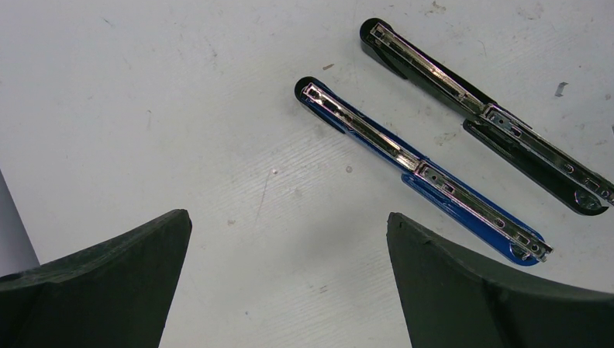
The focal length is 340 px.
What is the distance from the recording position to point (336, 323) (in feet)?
1.14

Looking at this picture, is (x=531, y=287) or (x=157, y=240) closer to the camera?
(x=531, y=287)

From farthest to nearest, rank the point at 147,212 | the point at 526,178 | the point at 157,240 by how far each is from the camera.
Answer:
the point at 147,212
the point at 526,178
the point at 157,240

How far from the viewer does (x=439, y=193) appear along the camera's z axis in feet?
1.06

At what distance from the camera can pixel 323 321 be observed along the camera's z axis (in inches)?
13.67

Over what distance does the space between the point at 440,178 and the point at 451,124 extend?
0.06 metres

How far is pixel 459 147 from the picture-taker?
0.34 m

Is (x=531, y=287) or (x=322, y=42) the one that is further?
(x=322, y=42)

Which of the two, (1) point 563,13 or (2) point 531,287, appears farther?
(1) point 563,13

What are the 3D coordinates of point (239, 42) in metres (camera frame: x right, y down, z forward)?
(-0.074, -0.143, 0.365)

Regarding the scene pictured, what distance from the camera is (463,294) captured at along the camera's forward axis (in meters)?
0.08

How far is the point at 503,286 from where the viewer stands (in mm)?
69

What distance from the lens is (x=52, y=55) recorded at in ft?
1.25

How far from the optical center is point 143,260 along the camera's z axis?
10.4 cm

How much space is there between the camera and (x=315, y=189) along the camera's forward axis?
0.35m

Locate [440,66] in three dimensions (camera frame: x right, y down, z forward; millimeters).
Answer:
(126, -101, 320)

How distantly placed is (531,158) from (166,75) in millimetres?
383

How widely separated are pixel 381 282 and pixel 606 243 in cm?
21.9

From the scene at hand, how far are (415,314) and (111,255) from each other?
0.316 feet

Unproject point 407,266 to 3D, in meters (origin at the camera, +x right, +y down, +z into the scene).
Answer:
(0.036, 0.033, 0.121)

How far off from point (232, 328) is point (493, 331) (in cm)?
33.8

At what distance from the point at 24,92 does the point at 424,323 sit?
1.591 feet

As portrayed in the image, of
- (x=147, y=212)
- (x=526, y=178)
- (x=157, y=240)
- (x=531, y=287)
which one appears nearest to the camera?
(x=531, y=287)
